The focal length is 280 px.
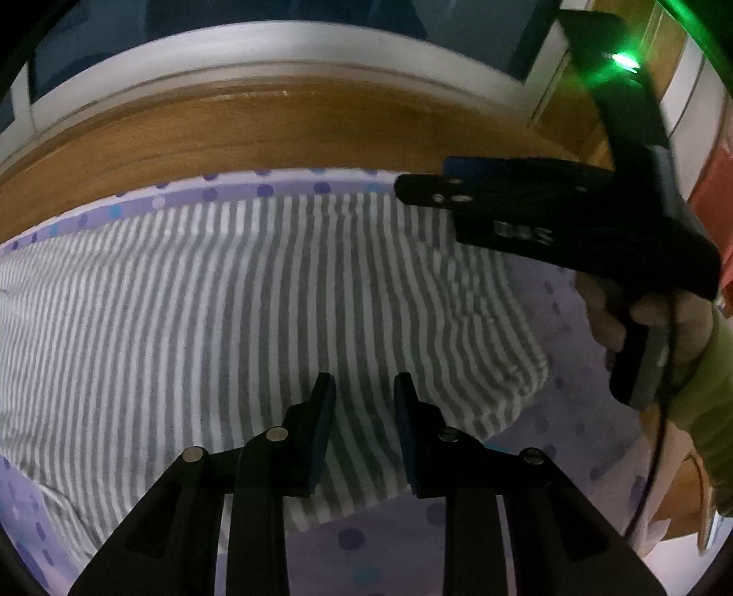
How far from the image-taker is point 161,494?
0.049 meters

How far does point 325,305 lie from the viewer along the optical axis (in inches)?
5.45

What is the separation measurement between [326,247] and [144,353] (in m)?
0.115

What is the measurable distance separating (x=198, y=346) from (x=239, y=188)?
0.108 metres

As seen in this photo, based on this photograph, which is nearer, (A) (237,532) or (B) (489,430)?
(A) (237,532)

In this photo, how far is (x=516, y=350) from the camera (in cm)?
14.9

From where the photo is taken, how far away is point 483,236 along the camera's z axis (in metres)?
0.108

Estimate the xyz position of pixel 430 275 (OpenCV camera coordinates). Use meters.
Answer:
(0.038, -0.019, 0.161)

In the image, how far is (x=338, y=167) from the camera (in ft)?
0.639

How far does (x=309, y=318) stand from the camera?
133 millimetres

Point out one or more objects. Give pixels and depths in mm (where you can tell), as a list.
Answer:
- purple dotted sheet (358, 541)
- grey-and-white striped garment (256, 311): 129 mm
- green sleeve (713, 403)

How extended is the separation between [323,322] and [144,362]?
0.094 meters

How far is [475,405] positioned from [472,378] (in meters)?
0.016

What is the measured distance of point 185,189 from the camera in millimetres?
148

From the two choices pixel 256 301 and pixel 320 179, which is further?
pixel 320 179

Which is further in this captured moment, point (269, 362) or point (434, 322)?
point (434, 322)

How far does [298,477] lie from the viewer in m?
0.067

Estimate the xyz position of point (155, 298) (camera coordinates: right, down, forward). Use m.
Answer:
(-0.113, -0.005, 0.120)
